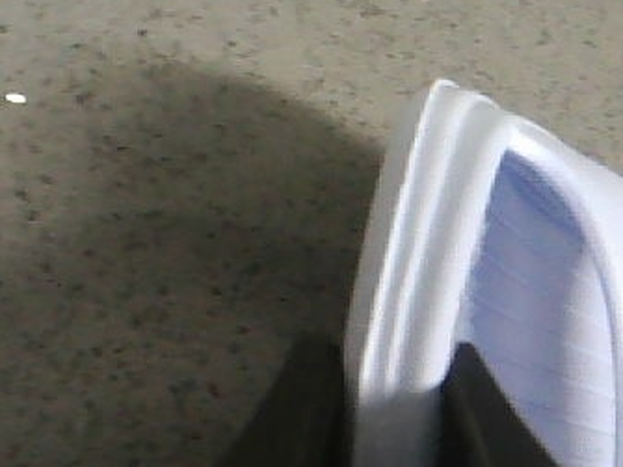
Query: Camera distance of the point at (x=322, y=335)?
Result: The point at (x=322, y=335) sits about 23.2 centimetres away.
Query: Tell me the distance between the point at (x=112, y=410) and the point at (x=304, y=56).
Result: About 10.2 centimetres apart.
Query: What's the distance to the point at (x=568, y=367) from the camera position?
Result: I'd say 16.9 centimetres.
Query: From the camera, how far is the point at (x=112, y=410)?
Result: 19.4 centimetres from the camera.
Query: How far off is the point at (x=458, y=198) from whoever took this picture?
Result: Depth: 12.3 centimetres.
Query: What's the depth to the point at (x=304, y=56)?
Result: The camera is 24.2 centimetres from the point at (x=304, y=56).
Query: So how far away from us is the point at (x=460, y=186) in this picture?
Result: 12.4 centimetres or so.
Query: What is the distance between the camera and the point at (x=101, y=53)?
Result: The camera is 20.3 centimetres from the point at (x=101, y=53).
